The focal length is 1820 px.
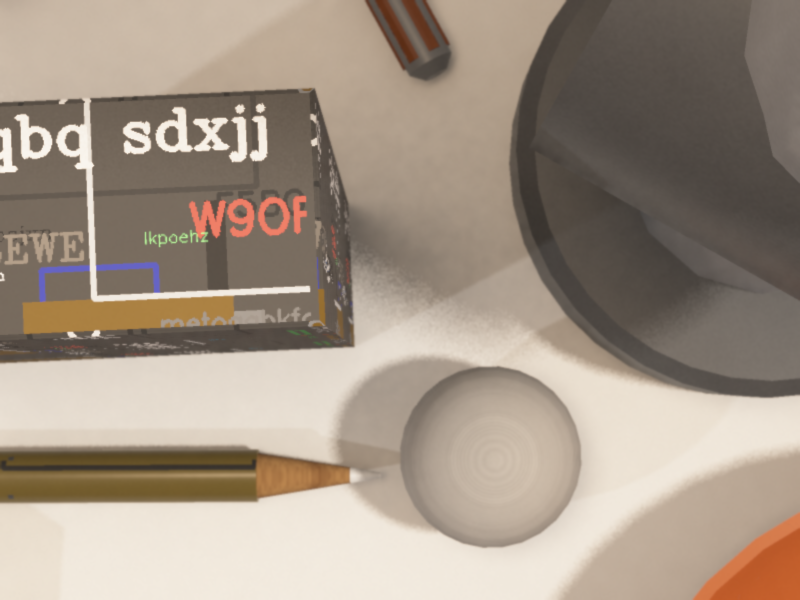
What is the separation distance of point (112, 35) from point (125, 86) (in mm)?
13

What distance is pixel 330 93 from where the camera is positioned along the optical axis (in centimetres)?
45.5

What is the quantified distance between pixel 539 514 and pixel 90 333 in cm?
16.9

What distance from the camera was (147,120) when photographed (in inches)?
10.75

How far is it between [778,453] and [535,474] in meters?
0.075

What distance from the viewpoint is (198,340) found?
32.3 centimetres

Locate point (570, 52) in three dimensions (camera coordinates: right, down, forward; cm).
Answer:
(3.9, -5.7, 42.0)

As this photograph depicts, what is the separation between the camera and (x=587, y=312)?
420 mm

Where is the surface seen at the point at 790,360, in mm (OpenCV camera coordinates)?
(90, 14, 417)

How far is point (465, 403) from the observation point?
0.414m

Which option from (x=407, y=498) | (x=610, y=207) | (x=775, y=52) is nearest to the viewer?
(x=775, y=52)

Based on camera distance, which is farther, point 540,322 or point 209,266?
point 540,322

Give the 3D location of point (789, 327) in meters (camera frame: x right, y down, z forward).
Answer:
(0.089, 0.006, 0.417)

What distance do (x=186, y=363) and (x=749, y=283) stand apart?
14.1cm

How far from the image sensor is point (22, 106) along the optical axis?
0.273m

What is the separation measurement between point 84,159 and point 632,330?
0.585ft

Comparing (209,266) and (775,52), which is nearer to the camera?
(775,52)

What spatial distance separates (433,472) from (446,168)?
0.083m

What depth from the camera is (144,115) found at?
27.3cm

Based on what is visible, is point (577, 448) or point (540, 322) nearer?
point (577, 448)

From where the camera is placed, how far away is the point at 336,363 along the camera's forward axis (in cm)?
45.2

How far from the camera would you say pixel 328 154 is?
0.322 meters

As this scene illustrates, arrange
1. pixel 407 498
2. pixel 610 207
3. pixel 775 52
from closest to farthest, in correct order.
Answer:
1. pixel 775 52
2. pixel 610 207
3. pixel 407 498
